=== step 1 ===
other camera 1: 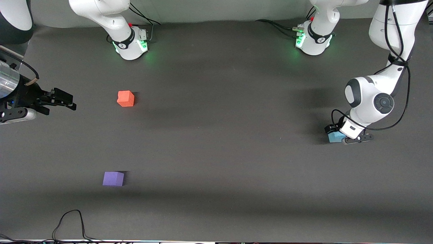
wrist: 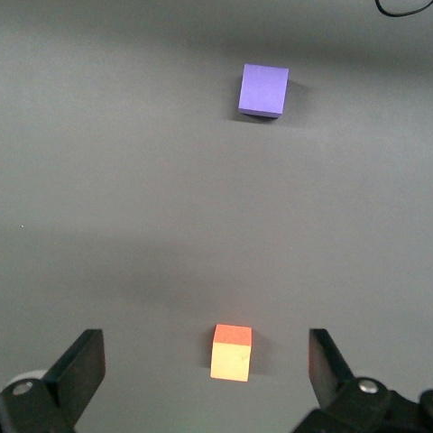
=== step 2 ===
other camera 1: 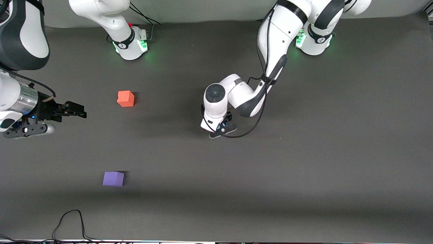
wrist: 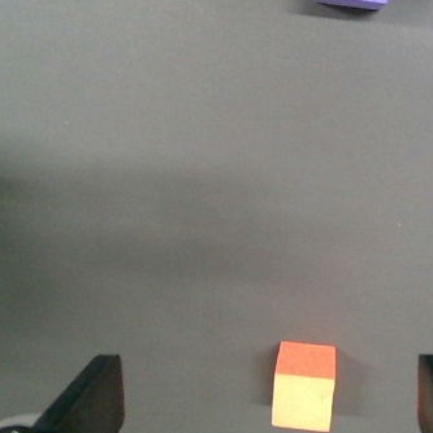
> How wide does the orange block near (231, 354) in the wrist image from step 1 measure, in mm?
It's about 62mm across.
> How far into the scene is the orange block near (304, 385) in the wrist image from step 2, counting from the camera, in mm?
Around 501mm.
